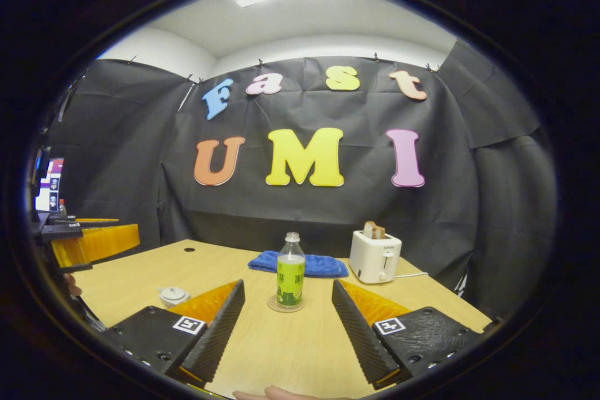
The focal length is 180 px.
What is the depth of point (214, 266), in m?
0.590
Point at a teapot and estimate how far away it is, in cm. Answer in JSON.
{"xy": [173, 295], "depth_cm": 24.8}
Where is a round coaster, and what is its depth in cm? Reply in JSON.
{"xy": [286, 309], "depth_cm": 36.1}
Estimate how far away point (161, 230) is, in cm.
92.6
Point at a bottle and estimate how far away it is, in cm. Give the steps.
Location: (290, 270)
Edge pixels: (277, 269), (304, 270)
Size in pixels = √((304 - 277)² + (270 - 269)²) = 27 px
Physical size ≈ 5.7 cm
Depth = focal length · physical size / size in pixels = 180 · 5.7 / 27 = 38.0 cm
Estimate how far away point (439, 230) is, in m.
0.606
